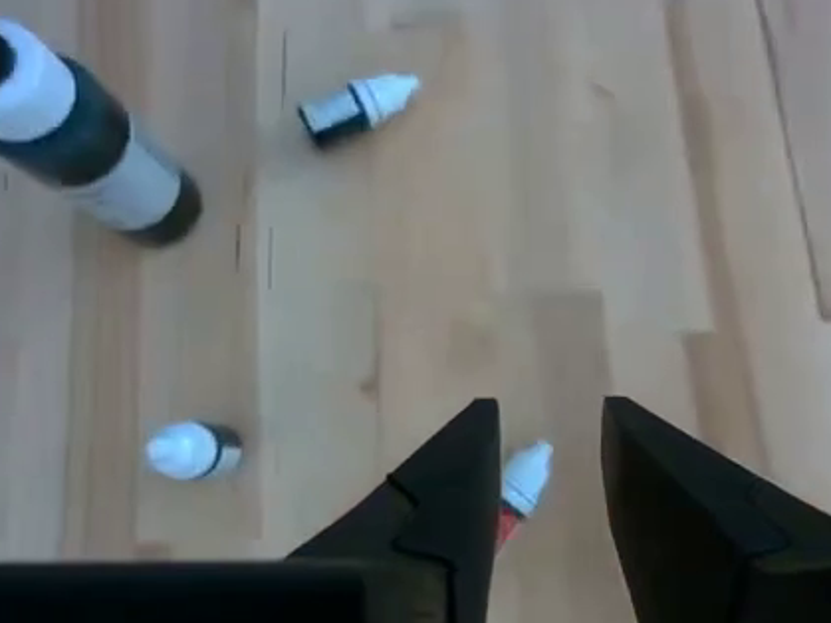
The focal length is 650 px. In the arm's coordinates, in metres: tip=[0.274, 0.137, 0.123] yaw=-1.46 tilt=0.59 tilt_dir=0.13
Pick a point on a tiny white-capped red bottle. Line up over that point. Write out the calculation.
Tiny white-capped red bottle: pixel (522, 477)
Where the gripper would land: (537, 457)
Error right in the picture ≈ -0.005 m
Error up in the picture ≈ -0.007 m
Picture right, in the arm's axes = (cos(yaw), sin(yaw)) = (cos(-1.46), sin(-1.46)) = (0.111, -0.994)
Picture up, in the arm's axes = (-sin(yaw), cos(yaw)) = (0.994, 0.111)
Move = error right * picture right + error up * picture up = -0.005 * (0.111, -0.994) + (-0.007) * (0.994, 0.111) = (-0.008, 0.004) m
New position = tip + move = (0.274, 0.137) + (-0.008, 0.004) = (0.266, 0.141) m
Distance to move = sqrt((-0.008)^2 + 0.004^2) = 0.009 m
Lined up before the move (within 0.02 m)? 0.009 < 0.02, so yes
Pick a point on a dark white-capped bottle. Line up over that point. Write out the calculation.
Dark white-capped bottle: pixel (70, 116)
Where the gripper would land: (537, 457)
Error right in the picture ≈ -0.129 m
Error up in the picture ≈ 0.088 m
Picture right, in the arm's axes = (cos(yaw), sin(yaw)) = (cos(-1.46), sin(-1.46)) = (0.111, -0.994)
Picture up, in the arm's axes = (-sin(yaw), cos(yaw)) = (0.994, 0.111)
Move = error right * picture right + error up * picture up = -0.129 * (0.111, -0.994) + 0.088 * (0.994, 0.111) = (0.073, 0.138) m
New position = tip + move = (0.274, 0.137) + (0.073, 0.138) = (0.347, 0.275) m
Distance to move = sqrt(0.073^2 + 0.138^2) = 0.156 m
Lined up before the move (within 0.02 m)? 0.156 >= 0.02, so no
